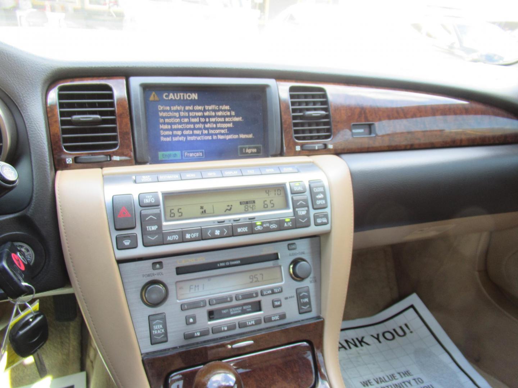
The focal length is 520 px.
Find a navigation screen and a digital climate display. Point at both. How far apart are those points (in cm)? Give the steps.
Navigation screen: pixel (205, 124), depth ≈ 66.6 cm
Digital climate display: pixel (223, 202), depth ≈ 62.4 cm
Offset across the image ≈ 10.2 cm
Depth offset = 66.6 − 62.4 = 4.2 cm
Total distance = √(offset across the image² + depth offset²) = √(10.2² + 4.2²) = 11.0 cm
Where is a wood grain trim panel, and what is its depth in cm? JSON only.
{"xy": [120, 121], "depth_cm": 62.4}
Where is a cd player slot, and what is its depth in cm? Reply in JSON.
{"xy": [226, 263], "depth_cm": 64.7}
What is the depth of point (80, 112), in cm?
61.2
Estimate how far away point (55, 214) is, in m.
0.59
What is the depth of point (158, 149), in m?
0.65
